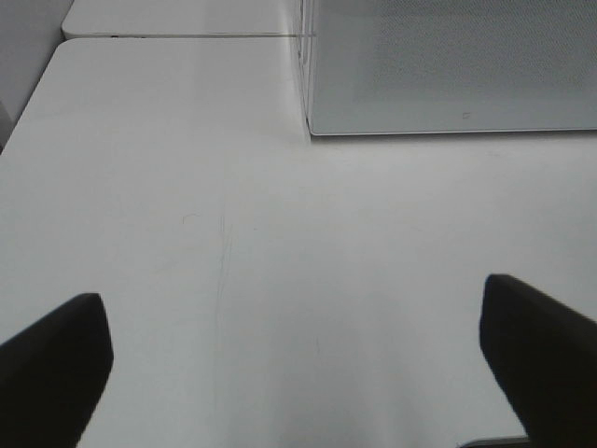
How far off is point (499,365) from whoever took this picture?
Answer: Approximately 0.114 m.
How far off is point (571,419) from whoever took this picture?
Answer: Approximately 0.088 m.
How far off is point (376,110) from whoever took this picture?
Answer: Approximately 0.518 m.
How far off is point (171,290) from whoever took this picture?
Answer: Approximately 0.409 m.
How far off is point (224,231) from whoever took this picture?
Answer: Approximately 0.456 m.
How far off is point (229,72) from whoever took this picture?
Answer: Approximately 0.640 m.
